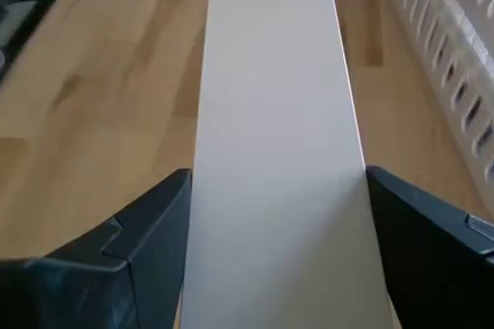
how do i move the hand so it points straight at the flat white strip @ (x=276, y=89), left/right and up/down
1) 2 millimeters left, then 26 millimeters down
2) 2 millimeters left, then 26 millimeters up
2)
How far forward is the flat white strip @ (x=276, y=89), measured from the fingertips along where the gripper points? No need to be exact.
15 millimeters
